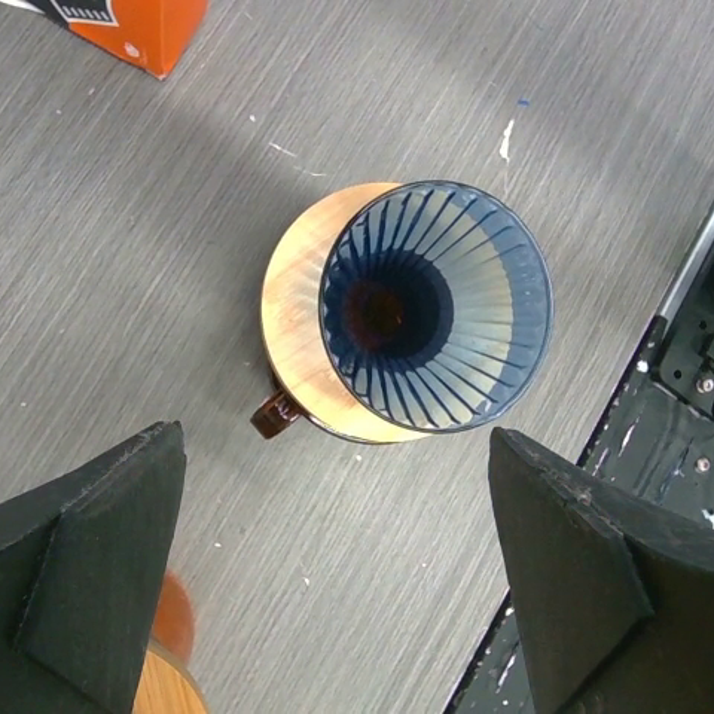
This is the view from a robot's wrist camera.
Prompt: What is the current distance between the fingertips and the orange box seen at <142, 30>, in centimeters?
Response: 27.8

